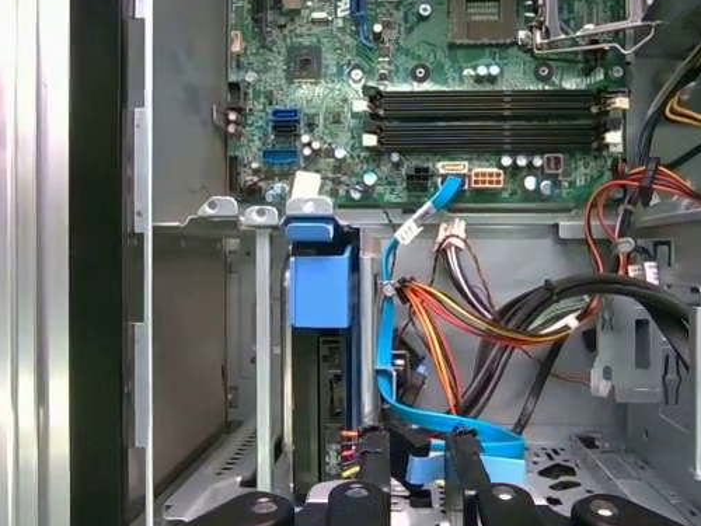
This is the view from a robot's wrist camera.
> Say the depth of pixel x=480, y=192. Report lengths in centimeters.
Close to 33.3 cm.
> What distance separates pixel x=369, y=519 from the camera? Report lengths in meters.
Roughly 0.099 m.
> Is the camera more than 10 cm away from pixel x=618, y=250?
yes
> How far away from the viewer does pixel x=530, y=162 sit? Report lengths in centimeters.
Looks like 32.7 cm.
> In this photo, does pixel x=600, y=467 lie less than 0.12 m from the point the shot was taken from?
no
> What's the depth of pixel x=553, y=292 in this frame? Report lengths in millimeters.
Its depth is about 289 mm.
